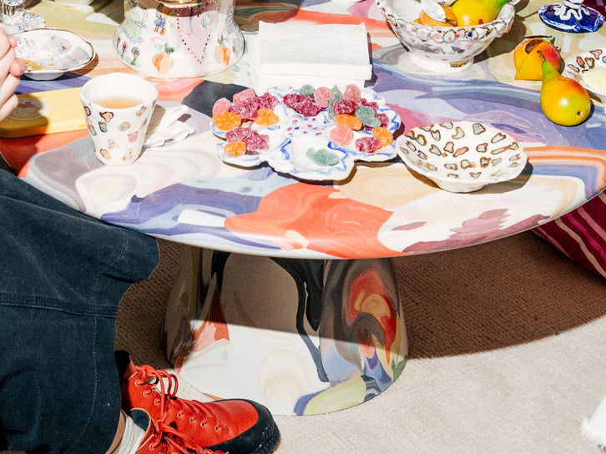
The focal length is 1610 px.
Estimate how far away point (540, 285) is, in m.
2.652
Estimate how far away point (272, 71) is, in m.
2.198
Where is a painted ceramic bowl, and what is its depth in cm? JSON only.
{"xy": [436, 37], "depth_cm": 220.5}
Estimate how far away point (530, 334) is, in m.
2.534
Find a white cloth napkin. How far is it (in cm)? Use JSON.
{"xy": [309, 54], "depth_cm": 221.8}
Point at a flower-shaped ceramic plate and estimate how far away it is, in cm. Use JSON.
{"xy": [313, 140], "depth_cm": 204.3}
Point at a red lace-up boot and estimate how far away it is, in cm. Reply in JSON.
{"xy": [197, 416], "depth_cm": 218.1}
